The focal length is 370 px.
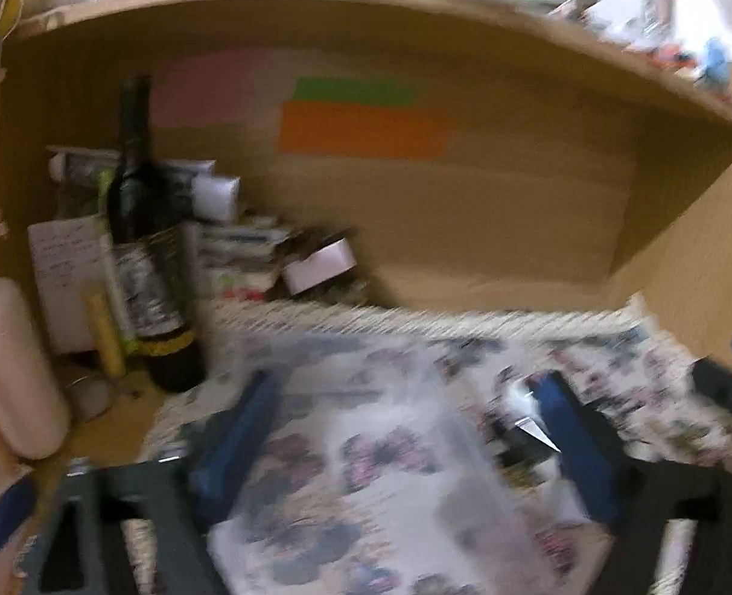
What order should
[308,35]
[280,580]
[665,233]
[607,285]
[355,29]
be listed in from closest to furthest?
[280,580], [355,29], [308,35], [665,233], [607,285]

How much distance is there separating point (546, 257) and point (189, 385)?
0.50m

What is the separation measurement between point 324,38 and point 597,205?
44.6 centimetres

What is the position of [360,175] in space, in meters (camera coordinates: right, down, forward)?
(-0.009, -0.149, 0.439)

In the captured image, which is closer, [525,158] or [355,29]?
[355,29]

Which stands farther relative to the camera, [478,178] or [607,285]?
[607,285]

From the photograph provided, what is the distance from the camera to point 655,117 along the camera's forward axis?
379 millimetres

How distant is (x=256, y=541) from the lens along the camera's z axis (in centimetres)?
20.8

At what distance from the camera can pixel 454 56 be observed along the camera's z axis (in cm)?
33.1

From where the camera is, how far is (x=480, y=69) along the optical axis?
0.38m

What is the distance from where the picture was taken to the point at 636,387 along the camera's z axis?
359 mm

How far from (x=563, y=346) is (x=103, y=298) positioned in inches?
21.36

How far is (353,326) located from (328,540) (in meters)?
0.24

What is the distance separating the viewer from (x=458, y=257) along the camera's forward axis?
50.0 centimetres

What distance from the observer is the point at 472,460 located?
0.938 ft

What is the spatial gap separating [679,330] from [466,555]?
410 mm

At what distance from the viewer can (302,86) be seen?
1.252 ft

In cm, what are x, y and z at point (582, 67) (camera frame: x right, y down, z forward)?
(19.1, -20.8, 24.6)

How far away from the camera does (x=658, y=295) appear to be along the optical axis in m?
0.41

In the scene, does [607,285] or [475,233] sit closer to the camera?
[475,233]

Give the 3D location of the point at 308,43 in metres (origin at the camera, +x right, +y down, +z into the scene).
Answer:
(-0.072, -0.275, 0.336)

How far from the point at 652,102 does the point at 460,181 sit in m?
0.28

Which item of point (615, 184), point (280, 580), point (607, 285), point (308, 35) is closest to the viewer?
point (280, 580)
